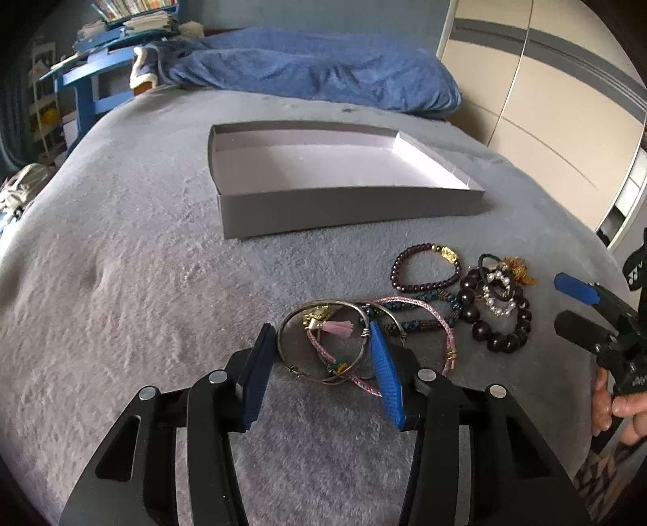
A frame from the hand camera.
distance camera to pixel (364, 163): 0.300m
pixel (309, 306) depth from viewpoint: 0.136m
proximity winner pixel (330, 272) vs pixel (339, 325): Pixel (339, 325)
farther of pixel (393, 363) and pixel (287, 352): Pixel (287, 352)
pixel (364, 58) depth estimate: 0.784m
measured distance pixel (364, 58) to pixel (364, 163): 0.912m
